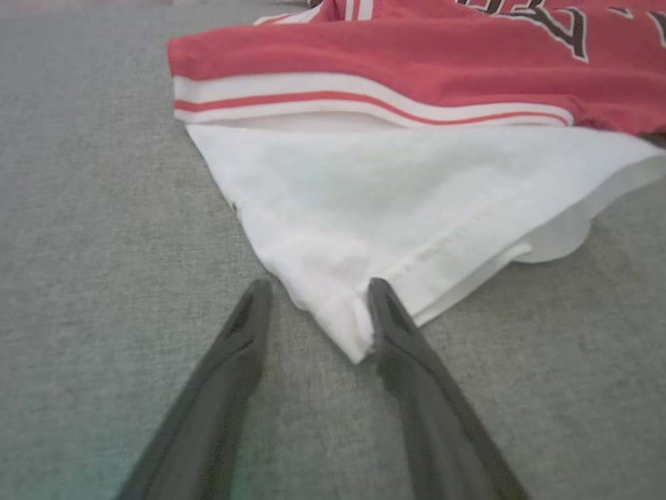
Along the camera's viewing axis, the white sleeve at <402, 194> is 11 centimetres out.
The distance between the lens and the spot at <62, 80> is 16 centimetres.
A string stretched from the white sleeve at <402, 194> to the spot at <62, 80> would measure 18 centimetres.
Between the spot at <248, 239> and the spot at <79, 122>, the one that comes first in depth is the spot at <248, 239>.
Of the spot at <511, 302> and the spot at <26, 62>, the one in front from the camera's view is the spot at <511, 302>.
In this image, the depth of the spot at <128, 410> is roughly 8 centimetres.
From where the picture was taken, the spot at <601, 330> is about 10 centimetres away.
